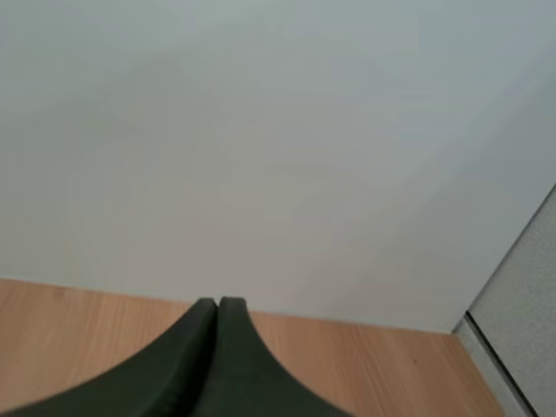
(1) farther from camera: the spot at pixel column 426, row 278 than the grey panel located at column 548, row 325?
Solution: Yep
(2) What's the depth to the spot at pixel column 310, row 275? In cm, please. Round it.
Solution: 51
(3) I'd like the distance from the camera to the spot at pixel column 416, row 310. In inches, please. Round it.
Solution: 23
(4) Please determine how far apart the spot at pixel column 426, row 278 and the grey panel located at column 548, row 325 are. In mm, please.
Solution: 139
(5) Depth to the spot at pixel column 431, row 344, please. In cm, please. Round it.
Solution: 57
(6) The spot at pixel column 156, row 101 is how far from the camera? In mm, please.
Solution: 369
